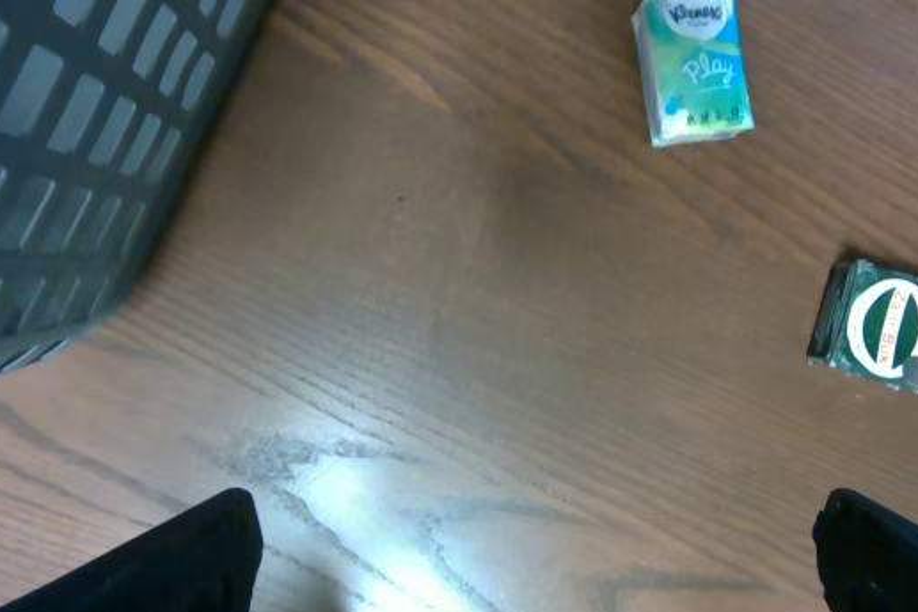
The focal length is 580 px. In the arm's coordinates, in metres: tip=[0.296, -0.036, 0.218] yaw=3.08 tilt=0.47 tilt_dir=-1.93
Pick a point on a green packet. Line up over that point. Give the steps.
Green packet: pixel (689, 43)
Going straight down, the gripper lands at: (470, 376)
Offset right in the picture ≈ 0.108 m
Offset up in the picture ≈ 0.176 m
Picture right, in the arm's axes = (cos(yaw), sin(yaw)) = (cos(3.08), sin(3.08)) = (-0.998, 0.062)
Picture up, in the arm's axes = (-sin(yaw), cos(yaw)) = (-0.062, -0.998)
Move = offset right * picture right + offset up * picture up = 0.108 * (-0.998, 0.062) + 0.176 * (-0.062, -0.998) = (-0.119, -0.169) m
Target = tip + move = (0.296, -0.036) + (-0.119, -0.169) = (0.177, -0.205) m
Length of the move = sqrt((-0.119)^2 + (-0.169)^2) = 0.207 m
Already lined up (within 0.02 m)? 0.207 >= 0.02, so no
